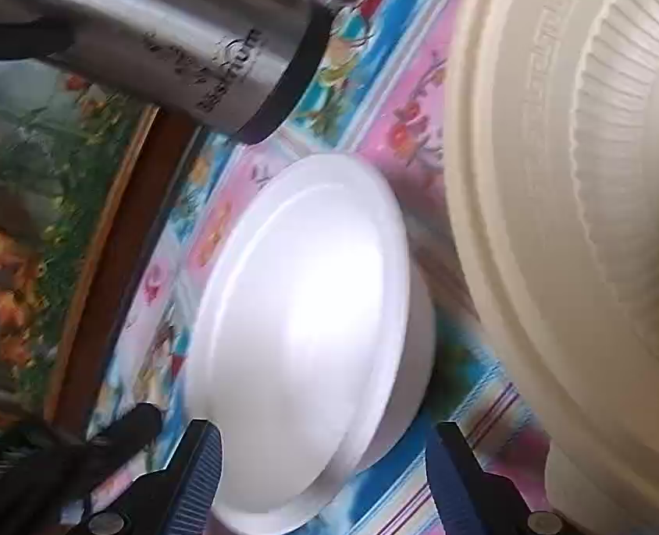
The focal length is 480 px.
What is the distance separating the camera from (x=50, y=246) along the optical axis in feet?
3.644

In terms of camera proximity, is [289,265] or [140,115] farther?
[140,115]

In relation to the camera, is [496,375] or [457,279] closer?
[496,375]

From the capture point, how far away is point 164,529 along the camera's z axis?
7.4 cm

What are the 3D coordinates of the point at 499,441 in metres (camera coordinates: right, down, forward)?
(0.046, 0.046, 0.118)

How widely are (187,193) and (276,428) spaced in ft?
1.014

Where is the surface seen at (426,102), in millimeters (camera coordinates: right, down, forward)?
(40, -68, 188)

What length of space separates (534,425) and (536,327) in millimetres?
43

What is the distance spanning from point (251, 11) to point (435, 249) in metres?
0.192

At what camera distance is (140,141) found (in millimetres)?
1015

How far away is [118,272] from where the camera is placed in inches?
44.50

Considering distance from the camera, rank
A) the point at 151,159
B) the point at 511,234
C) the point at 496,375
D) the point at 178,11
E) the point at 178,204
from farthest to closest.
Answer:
the point at 151,159 → the point at 178,204 → the point at 178,11 → the point at 496,375 → the point at 511,234

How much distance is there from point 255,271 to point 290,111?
5.72 inches

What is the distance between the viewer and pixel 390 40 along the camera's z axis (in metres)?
0.226

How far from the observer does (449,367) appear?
0.463 feet

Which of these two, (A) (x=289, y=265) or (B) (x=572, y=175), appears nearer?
(B) (x=572, y=175)

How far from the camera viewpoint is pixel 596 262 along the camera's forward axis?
0.094 meters

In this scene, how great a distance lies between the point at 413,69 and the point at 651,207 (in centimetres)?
13.6

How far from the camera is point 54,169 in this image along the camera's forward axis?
1043mm

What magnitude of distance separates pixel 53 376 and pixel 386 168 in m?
1.384

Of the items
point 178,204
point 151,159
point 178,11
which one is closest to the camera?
point 178,11

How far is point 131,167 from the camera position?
103.0 cm

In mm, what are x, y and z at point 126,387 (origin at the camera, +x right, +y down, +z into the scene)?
(-199, 115, 430)
